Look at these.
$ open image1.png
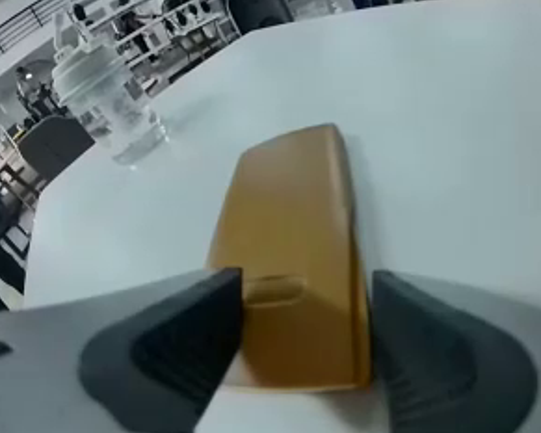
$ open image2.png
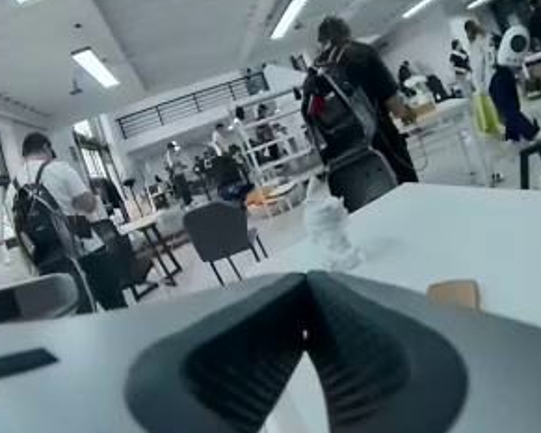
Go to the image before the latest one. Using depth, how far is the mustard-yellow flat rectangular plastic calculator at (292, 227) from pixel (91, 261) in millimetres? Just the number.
216
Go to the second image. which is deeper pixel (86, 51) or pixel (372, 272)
pixel (86, 51)
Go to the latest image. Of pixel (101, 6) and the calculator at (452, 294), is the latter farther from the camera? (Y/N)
N.
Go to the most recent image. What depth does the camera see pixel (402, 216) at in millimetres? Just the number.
714
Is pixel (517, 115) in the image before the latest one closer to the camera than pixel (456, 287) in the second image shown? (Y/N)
Y.
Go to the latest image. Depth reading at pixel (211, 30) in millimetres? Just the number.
3491
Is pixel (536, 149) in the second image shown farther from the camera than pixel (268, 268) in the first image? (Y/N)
Y.
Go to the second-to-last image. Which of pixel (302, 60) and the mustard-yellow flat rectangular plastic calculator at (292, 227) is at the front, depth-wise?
mustard-yellow flat rectangular plastic calculator at (292, 227)
